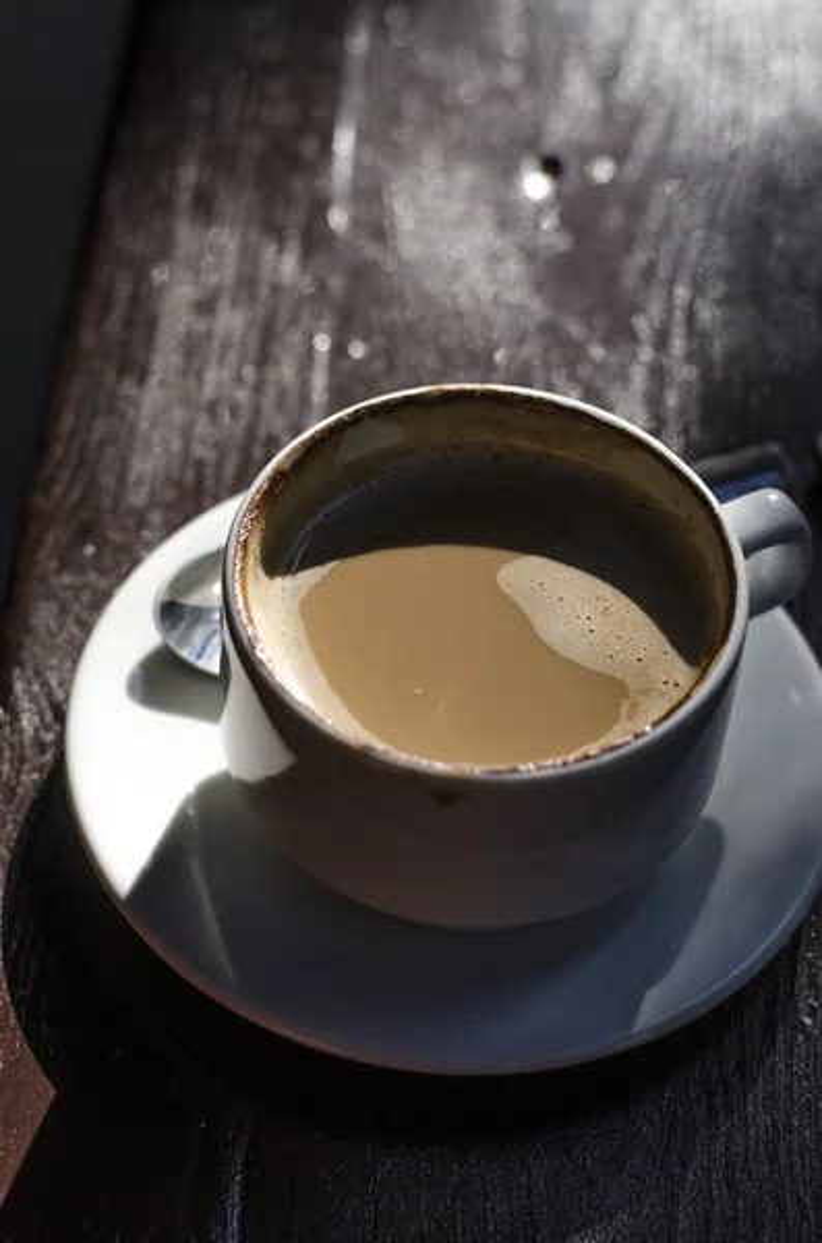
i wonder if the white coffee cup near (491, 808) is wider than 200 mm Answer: no
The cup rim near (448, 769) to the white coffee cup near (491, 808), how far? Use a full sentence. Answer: The distance of the cup rim near (448, 769) from the white coffee cup near (491, 808) is about 1.0 cm.
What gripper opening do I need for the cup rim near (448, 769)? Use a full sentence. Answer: The estimated width of the cup rim near (448, 769) is 9.0 cm.
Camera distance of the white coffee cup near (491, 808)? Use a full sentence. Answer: From the lens, the white coffee cup near (491, 808) is about 36.7 cm away.
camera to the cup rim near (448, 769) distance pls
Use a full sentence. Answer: From where the picture was taken, the cup rim near (448, 769) is about 36.6 cm away.
